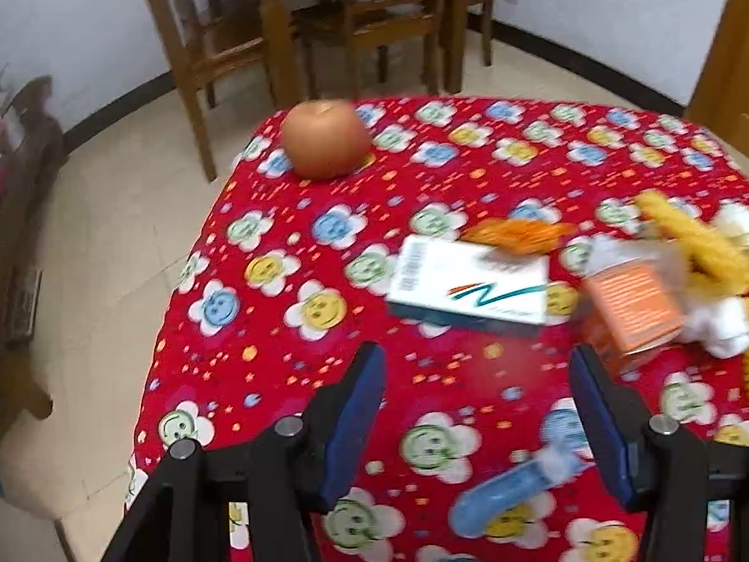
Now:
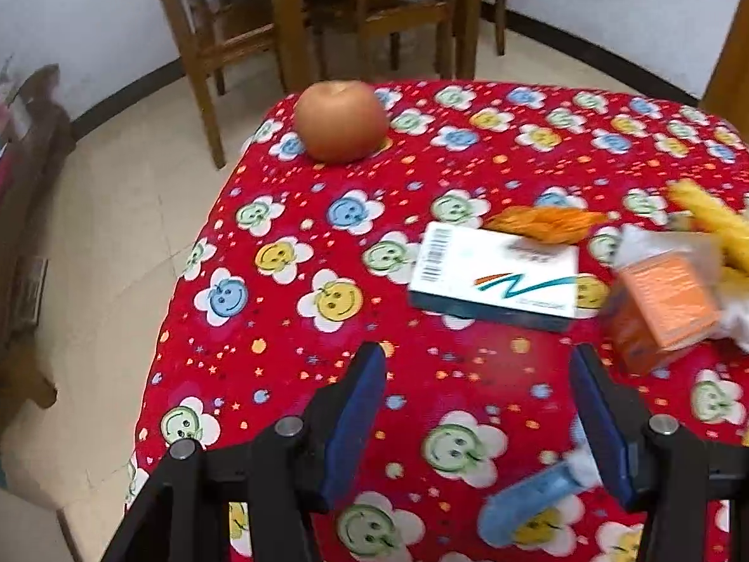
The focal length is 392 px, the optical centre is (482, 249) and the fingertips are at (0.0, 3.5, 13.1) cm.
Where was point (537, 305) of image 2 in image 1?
[508, 312]
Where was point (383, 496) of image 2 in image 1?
[365, 491]
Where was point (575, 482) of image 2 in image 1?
[544, 479]
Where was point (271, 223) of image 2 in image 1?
[261, 238]
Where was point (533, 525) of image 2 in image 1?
[505, 520]
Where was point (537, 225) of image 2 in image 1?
[505, 237]
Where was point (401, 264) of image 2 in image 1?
[381, 276]
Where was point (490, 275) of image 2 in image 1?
[463, 285]
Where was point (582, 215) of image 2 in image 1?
[548, 227]
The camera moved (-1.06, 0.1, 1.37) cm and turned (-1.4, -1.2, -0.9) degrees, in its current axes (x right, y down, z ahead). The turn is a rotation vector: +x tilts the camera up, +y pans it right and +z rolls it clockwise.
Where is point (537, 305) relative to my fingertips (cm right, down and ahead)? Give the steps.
In image 1: (508, 312)
Lens distortion: small
With the camera's turn undone = (508, 312) rotated by (1.4, 1.2, 0.9) degrees = (515, 303)
Shift in x = 515 - 537 = -22 px
Pixels from centre = 515 - 482 = 33 px
Depth = (focal length × move right - pixels from centre × move ahead) / shift = (392 × (-1.06) - 33 × 1.37) / (-22) = (-415.52 - 45.21) / (-22) = -460.73 / (-22) = 20.9 cm
Right of the camera = (x - centre x) × depth / focal length = (537 - 482) × 20.9 / 392 = 2.9 cm
Down from the camera = (y - centre y) × depth / focal length = (305 - 249) × 20.9 / 392 = 3.0 cm
From the fingertips = (right, down, depth) - fingertips = (2.9, 3.0, 20.9) - (0.0, 3.5, 13.1) = (2.9, -0.5, 7.8) cm
If I closed now, would that point be between the fingertips? no
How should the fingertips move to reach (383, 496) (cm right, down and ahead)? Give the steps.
In image 1: (365, 491)
Lens distortion: too large to triangulate
Estimated depth ≈ 14.7 cm
Right of the camera ≈ -4.5 cm
Down from the camera ≈ 11.1 cm
From the fingertips = (right, down, depth) - fingertips = (-4.5, 11.1, 14.7) - (0.0, 3.5, 13.1) = (-4.5, 7.6, 1.6) cm
If I closed now, would that point be between the fingertips? no
